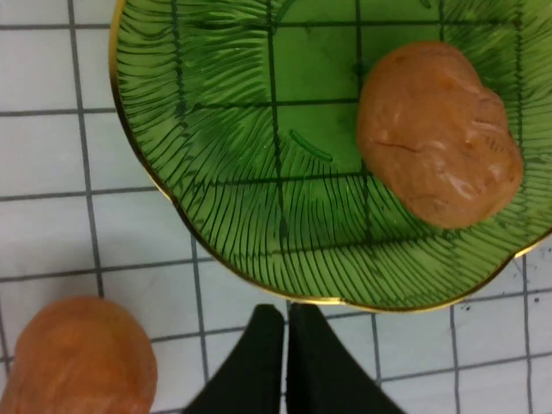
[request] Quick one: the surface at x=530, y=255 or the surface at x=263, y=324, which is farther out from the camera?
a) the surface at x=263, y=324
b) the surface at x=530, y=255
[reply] b)
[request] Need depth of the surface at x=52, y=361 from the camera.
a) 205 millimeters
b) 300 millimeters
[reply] a)
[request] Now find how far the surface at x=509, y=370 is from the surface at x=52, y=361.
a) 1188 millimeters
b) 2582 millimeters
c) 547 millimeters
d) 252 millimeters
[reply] d)
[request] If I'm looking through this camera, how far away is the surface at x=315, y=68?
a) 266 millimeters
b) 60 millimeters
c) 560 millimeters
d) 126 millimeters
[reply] a)
